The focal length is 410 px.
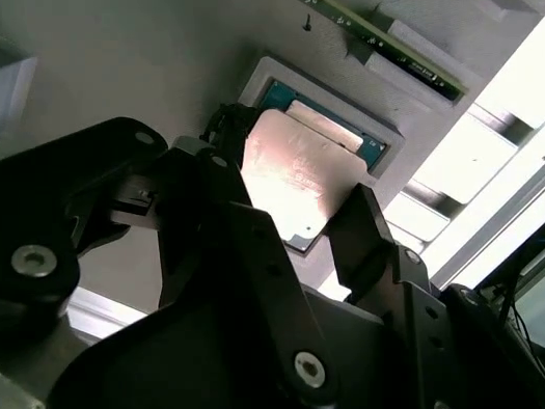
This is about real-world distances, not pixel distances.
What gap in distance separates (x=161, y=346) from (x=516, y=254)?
1.152 metres

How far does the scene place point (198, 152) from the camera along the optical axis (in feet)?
0.387

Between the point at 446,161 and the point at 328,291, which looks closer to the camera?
the point at 446,161

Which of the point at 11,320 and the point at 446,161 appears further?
the point at 446,161

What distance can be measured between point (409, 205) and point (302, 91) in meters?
0.075

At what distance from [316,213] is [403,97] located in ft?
0.169

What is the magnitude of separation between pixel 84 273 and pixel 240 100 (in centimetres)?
11.3

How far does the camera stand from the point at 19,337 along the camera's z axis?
0.063 metres

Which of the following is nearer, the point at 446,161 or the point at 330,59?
the point at 330,59

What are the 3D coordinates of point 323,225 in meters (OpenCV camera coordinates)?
(0.019, 0.008, 0.156)

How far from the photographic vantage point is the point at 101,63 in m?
0.140

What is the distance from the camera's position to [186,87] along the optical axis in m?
0.144

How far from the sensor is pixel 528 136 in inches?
6.39

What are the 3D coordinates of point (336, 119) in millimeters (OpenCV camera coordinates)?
(22, -29, 139)

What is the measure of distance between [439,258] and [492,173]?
4.6 centimetres

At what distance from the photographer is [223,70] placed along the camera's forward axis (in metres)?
0.141

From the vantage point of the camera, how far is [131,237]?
0.177 meters

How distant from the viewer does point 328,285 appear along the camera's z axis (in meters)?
0.197

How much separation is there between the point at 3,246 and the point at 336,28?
115 millimetres

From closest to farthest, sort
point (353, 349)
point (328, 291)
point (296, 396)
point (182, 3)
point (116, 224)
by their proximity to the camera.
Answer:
point (296, 396) → point (353, 349) → point (116, 224) → point (182, 3) → point (328, 291)

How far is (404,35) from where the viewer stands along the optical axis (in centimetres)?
11.6

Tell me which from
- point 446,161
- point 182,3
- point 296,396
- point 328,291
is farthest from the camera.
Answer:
point 328,291

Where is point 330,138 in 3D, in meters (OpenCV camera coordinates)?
(0.020, -0.023, 0.141)
